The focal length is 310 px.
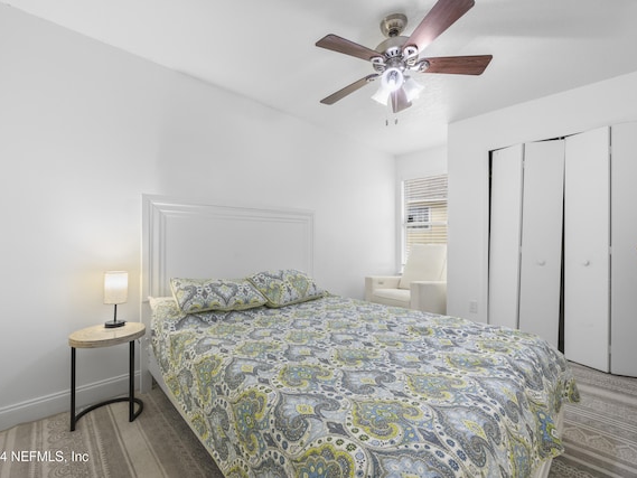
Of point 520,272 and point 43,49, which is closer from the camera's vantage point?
point 43,49

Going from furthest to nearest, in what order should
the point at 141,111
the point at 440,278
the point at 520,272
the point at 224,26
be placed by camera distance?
1. the point at 440,278
2. the point at 520,272
3. the point at 141,111
4. the point at 224,26

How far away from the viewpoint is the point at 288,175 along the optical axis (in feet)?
11.2

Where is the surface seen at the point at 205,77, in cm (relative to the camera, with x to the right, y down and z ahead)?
(-97, -139, 267)

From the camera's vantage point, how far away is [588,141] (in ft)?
8.81

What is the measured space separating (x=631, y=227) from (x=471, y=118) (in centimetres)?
178

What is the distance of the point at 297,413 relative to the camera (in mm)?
943

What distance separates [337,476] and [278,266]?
99.9 inches

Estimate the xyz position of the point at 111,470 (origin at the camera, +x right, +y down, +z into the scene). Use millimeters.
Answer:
(-998, 1120, 1510)

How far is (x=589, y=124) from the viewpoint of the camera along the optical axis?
2674 mm

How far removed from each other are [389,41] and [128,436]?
2.71m

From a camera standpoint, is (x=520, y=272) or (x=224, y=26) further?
(x=520, y=272)

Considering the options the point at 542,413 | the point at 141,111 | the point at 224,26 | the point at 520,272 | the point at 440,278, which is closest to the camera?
the point at 542,413

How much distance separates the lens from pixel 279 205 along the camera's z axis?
3310 millimetres

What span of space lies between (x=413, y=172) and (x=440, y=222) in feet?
2.75

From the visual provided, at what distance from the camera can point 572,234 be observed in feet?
9.14

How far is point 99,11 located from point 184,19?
1.67 feet

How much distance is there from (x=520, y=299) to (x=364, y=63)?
2685 millimetres

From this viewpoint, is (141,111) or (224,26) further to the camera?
(141,111)

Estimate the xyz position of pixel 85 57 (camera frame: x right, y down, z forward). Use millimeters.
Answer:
(-1612, -1258, 2172)

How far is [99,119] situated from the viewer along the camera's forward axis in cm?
222

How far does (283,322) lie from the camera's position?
201 cm

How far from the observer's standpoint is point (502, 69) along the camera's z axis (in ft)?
8.01
